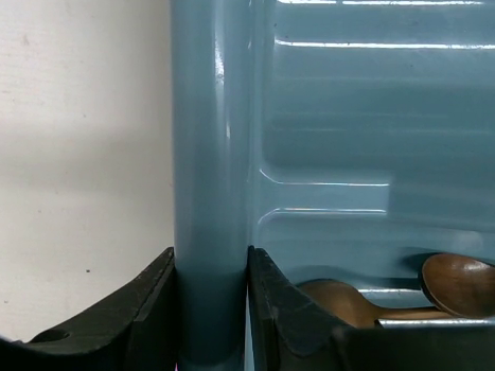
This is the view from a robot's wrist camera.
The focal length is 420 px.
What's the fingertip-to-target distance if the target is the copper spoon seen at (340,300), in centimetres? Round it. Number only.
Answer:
8
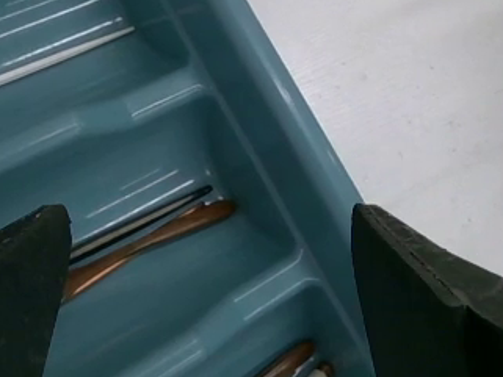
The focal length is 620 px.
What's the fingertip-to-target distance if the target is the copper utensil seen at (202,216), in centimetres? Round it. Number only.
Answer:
22
